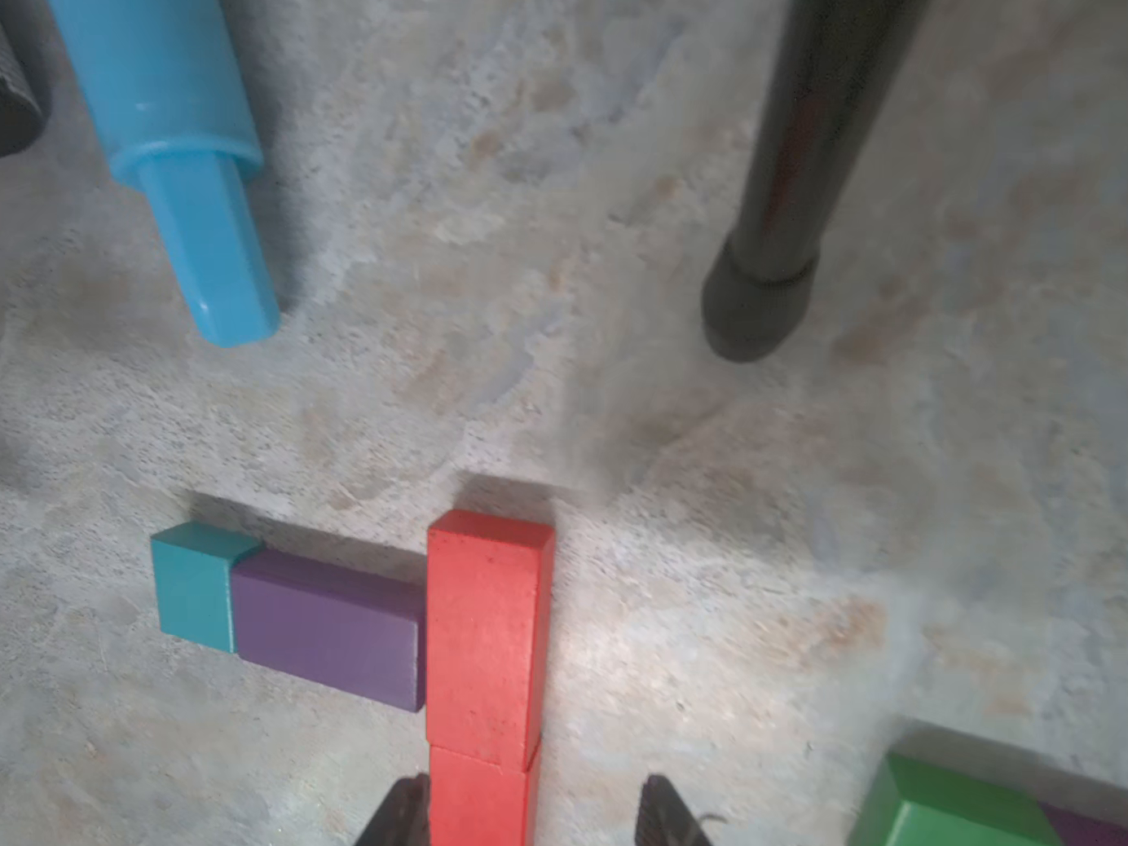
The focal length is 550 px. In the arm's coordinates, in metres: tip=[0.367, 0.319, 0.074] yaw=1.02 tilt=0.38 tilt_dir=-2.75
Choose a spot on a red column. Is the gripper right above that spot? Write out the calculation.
Red column: at (486, 639)
Spot straight below the gripper: (600, 631)
Error right in the image ~ -0.026 m
Error up in the image ~ 0.003 m
Image right, in the arm's axes = (cos(yaw), sin(yaw)) = (cos(1.02), sin(1.02)) = (0.523, 0.852)
Image up, in the arm's axes = (-sin(yaw), cos(yaw)) = (-0.852, 0.523)
Move = error right * image right + error up * image up = -0.026 * (0.523, 0.852) + 0.003 * (-0.852, 0.523) = (-0.016, -0.021) m
Goal = tip + move = (0.367, 0.319) + (-0.016, -0.021) = (0.351, 0.298) m
Distance to move = sqrt((-0.016)**2 + (-0.021)**2) = 0.026 m
Lined up (within 0.02 m)? 0.026 >= 0.02, so no
